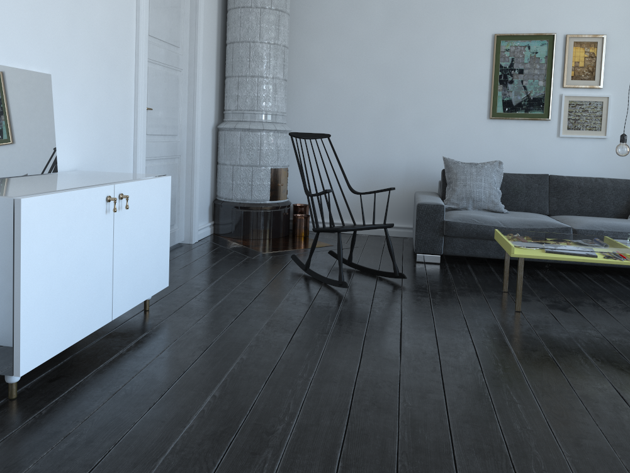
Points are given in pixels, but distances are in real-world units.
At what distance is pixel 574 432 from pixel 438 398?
47 centimetres

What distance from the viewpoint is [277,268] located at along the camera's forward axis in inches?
162

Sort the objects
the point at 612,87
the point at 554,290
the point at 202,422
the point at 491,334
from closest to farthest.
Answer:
the point at 202,422
the point at 491,334
the point at 554,290
the point at 612,87

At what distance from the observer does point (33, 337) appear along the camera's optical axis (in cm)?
200

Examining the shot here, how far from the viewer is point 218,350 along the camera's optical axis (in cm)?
257

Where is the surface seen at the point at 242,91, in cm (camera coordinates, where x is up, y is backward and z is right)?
(134, -502, -67)

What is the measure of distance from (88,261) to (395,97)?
3.86 meters

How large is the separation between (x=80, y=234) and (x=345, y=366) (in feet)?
4.01

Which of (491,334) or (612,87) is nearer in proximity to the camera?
(491,334)

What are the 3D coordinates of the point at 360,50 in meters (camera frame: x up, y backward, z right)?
(1.86, -5.38, 0.46)

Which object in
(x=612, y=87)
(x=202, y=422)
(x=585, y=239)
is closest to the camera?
(x=202, y=422)

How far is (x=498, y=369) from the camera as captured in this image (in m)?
2.49

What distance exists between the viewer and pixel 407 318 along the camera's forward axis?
312cm

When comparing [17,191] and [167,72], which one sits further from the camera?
[17,191]

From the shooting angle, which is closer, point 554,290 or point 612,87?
point 554,290

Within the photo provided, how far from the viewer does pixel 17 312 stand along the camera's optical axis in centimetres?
191

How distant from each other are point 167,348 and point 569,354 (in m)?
1.86

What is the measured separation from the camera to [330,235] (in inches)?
218

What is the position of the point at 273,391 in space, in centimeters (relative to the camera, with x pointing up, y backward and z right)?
(-58, -220, -16)

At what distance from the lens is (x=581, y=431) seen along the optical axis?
200 cm

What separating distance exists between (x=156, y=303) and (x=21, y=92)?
4.35 ft

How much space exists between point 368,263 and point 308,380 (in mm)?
2175

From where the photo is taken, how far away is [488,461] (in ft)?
5.91
